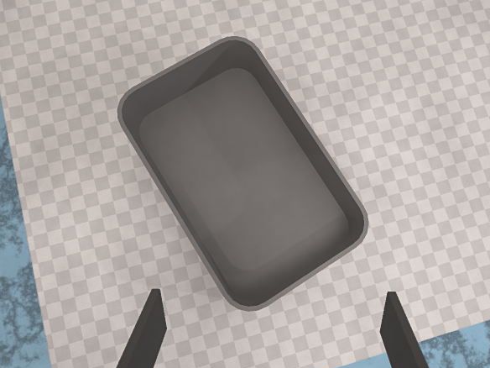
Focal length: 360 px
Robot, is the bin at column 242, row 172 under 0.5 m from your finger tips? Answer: Yes.
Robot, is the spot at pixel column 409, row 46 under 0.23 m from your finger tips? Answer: No.
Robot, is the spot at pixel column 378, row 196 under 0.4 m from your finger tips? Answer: Yes.
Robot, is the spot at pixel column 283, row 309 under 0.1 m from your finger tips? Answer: No.
